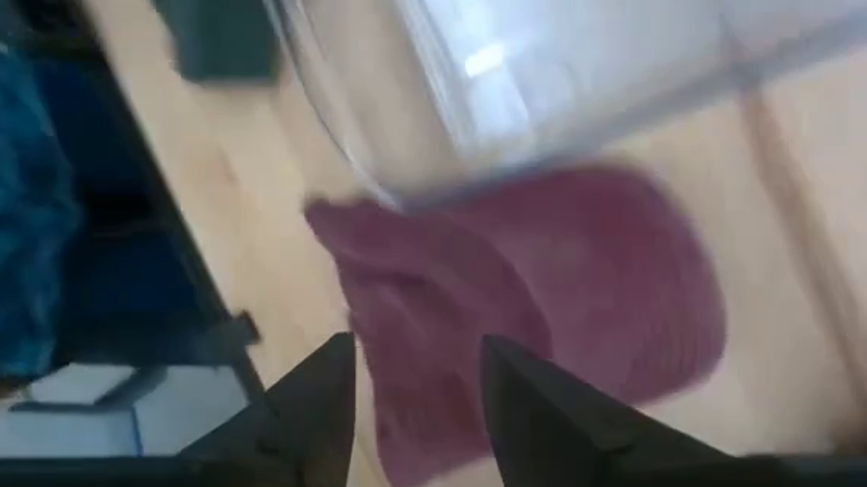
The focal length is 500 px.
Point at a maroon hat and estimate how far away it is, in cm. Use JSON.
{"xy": [558, 265], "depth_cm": 24.4}
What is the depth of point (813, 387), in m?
0.243
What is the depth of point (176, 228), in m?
0.370
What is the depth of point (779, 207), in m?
0.231
